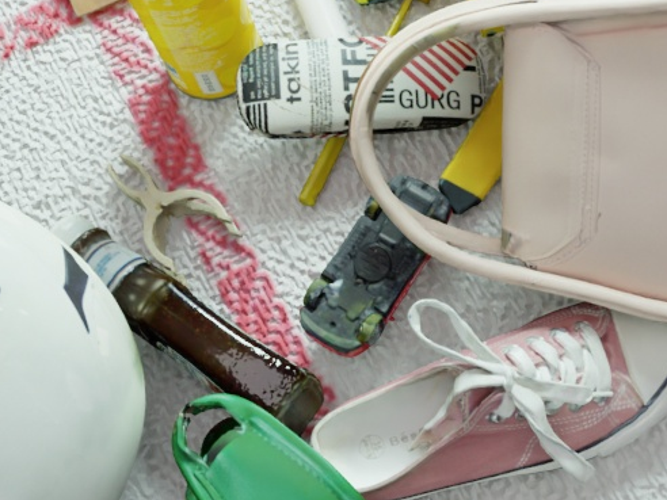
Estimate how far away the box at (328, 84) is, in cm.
80.1
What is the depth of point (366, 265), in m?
0.745
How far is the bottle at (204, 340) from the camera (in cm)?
74.7
